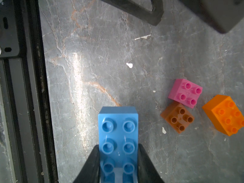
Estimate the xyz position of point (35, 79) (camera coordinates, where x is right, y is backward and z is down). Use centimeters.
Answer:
(-14.1, -16.0, -1.7)

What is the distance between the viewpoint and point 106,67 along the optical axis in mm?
163

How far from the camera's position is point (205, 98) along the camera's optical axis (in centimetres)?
17.3

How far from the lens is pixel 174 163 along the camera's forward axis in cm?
18.1

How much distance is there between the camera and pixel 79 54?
0.160 meters

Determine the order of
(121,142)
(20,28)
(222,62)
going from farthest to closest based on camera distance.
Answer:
(222,62), (20,28), (121,142)

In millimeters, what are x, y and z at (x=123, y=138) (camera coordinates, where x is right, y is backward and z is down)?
(1, -78, 33)

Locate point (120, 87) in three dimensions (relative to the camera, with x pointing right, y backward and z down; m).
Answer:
(-0.003, -0.167, -0.006)

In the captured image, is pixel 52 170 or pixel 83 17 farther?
pixel 52 170

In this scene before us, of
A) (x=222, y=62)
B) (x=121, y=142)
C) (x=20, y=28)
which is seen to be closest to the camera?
(x=121, y=142)

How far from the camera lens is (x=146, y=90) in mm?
169

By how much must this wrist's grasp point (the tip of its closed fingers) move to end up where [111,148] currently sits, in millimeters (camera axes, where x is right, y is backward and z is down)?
(-5, 18, -10)

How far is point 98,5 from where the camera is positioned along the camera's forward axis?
0.155 meters

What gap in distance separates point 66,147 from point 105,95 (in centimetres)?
10.7

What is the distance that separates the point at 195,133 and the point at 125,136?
161mm

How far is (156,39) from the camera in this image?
0.162 metres

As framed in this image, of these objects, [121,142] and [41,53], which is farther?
[41,53]

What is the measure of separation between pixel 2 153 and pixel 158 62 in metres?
0.294

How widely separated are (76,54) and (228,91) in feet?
0.823

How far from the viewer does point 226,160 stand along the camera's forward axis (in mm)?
184

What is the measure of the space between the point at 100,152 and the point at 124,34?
15.1cm

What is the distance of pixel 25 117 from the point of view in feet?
0.535

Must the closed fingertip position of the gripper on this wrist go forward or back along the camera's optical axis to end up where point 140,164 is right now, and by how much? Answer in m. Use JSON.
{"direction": "back", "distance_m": 0.020}

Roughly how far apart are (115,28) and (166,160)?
22.1 cm

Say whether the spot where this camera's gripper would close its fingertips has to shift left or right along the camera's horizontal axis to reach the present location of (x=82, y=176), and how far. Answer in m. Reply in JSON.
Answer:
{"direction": "left", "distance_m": 0.020}

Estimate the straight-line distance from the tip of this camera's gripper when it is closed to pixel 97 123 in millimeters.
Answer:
84
